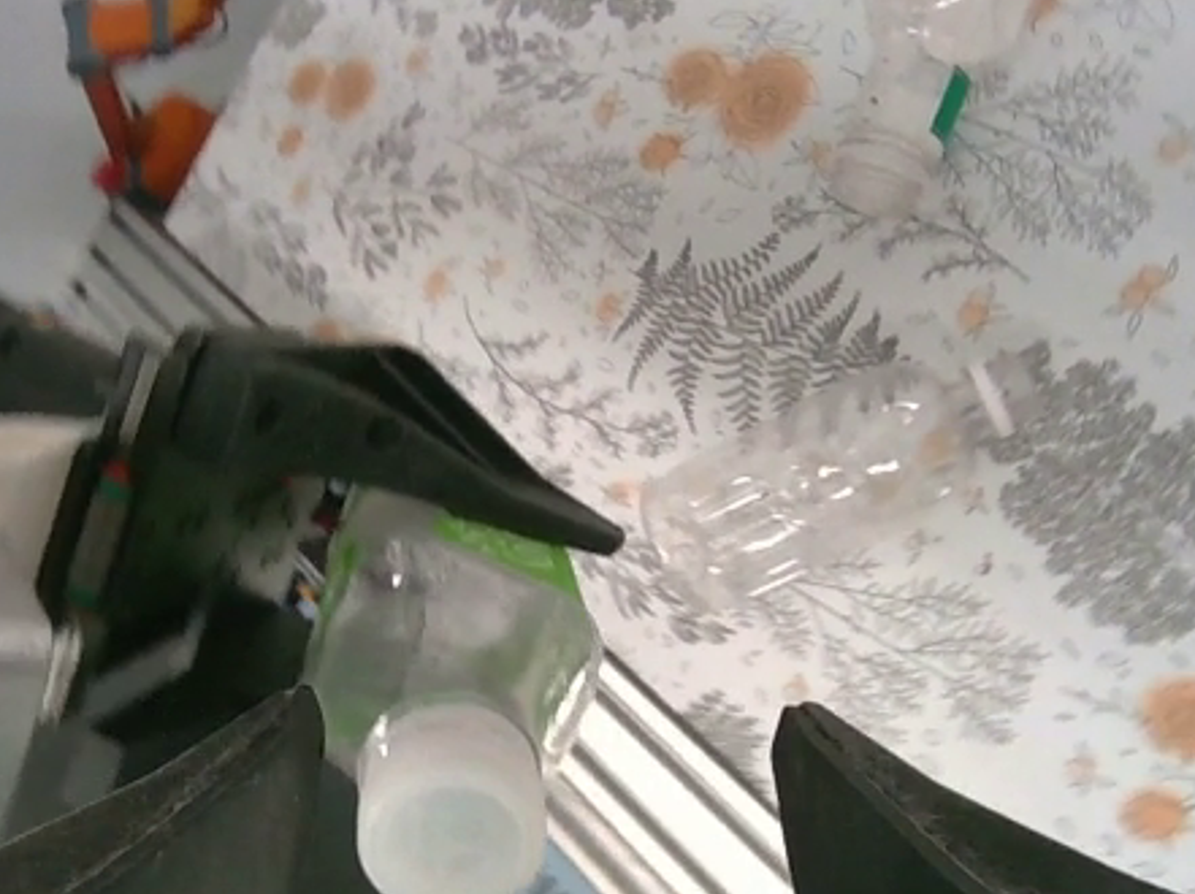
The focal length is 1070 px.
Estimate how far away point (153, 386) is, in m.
0.20
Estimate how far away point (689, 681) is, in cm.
50.0
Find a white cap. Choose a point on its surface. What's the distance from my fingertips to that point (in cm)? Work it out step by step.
Where the fingertips would meet: at (545, 718), depth ≈ 14.9 cm
White cap: at (453, 795), depth ≈ 17.5 cm
Ahead = object depth − fingertip depth = 17.5 − 14.9 = 2.6 cm
Right of the fingertips ≈ -1.5 cm
Down from the fingertips ≈ 1.6 cm
Straight-line distance = √(ahead² + right² + down²) = √(2.6² + (-1.5)² + 1.6²) = 3.4 cm
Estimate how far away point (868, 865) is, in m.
0.10
